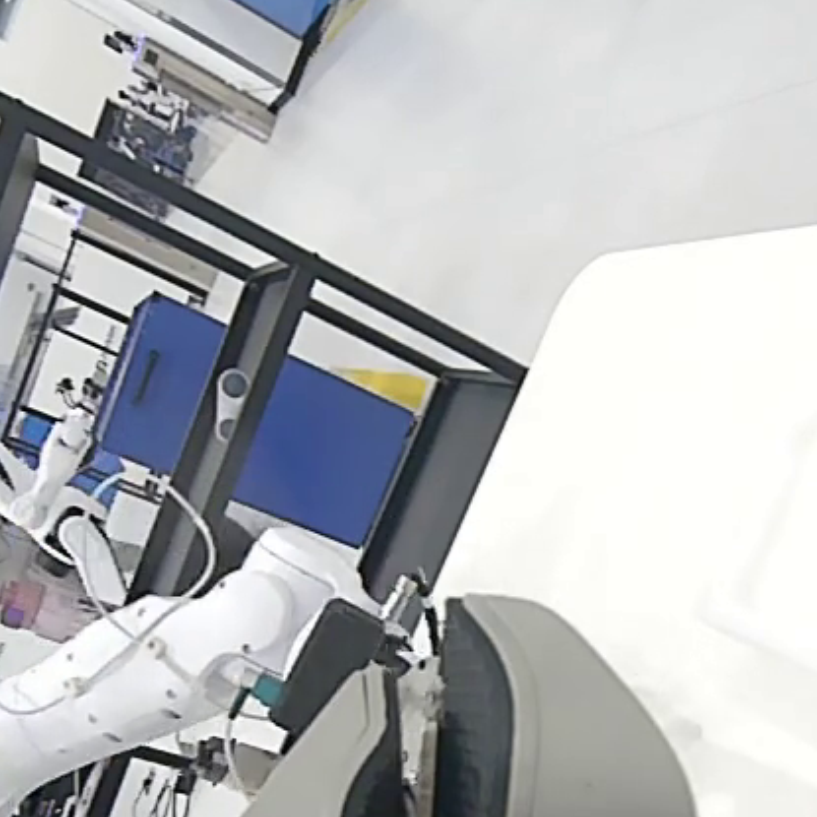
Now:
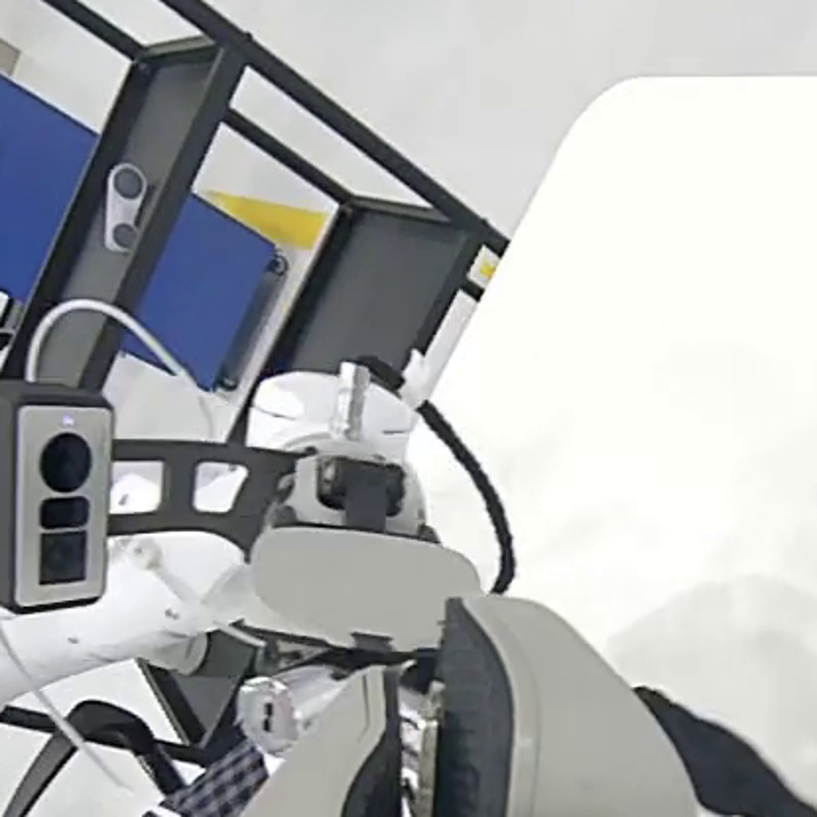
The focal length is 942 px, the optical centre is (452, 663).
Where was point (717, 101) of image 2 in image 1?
[664, 267]
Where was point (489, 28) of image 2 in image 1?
[597, 198]
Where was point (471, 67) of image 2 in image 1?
[583, 235]
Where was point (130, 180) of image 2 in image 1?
[236, 382]
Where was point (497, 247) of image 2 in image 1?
hidden
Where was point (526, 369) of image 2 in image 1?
[522, 518]
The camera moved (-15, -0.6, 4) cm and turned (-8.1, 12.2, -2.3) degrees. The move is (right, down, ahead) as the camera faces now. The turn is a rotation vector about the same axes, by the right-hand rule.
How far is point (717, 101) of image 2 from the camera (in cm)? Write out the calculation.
Same point in image 1: (664, 267)
Lens distortion: too large to triangulate
Depth by eye ≈ 60.8 cm
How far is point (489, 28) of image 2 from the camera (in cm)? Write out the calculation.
Same point in image 1: (597, 198)
Lens distortion: too large to triangulate
Depth by eye ≈ 214.7 cm
